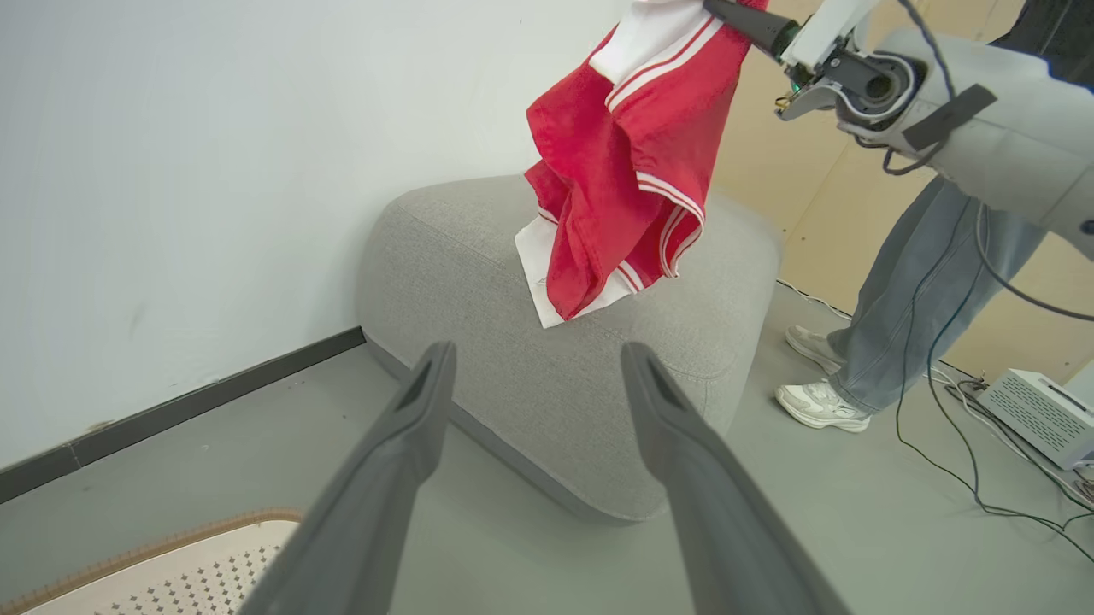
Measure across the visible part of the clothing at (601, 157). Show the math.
Actual size: about 16.1 cm
Edge pixels: (534, 140), (710, 185)
Apparent size = sqrt((710 - 534)^2 + (185 - 140)^2) = 182 px
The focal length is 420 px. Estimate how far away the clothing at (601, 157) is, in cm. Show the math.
Distance = focal length * actual size / apparent size = 420 * 16.1 / 182 = 37.2 cm
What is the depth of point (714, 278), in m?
0.620
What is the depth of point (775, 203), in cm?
182.5
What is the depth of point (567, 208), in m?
0.391
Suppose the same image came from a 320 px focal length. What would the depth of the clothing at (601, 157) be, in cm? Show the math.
Distance = focal length * actual size / apparent size = 320 * 16.1 / 182 = 28.3 cm
